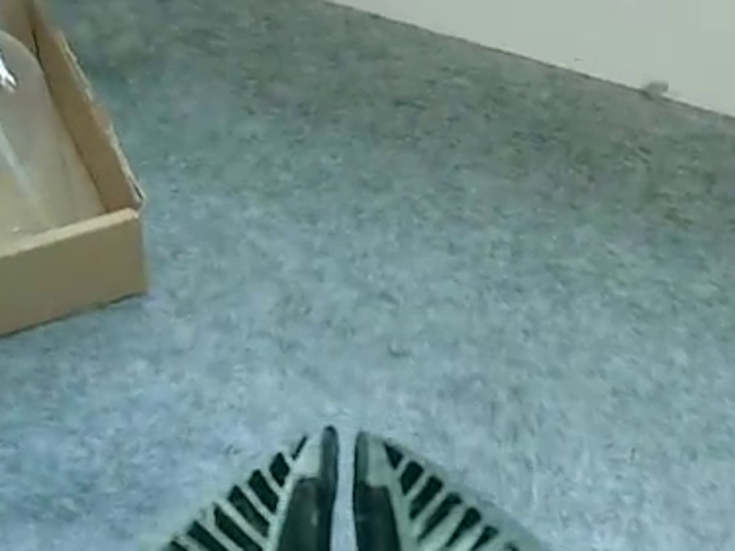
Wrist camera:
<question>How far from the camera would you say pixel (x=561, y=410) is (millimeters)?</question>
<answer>318 mm.</answer>
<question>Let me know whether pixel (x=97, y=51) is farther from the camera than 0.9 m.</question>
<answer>No.</answer>
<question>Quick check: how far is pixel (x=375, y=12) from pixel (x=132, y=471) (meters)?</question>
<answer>0.290 m.</answer>
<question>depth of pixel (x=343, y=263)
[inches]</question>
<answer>14.0 in.</answer>
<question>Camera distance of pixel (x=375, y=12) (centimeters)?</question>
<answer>47.9 cm.</answer>
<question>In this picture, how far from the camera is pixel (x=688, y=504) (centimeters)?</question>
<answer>29.6 cm.</answer>
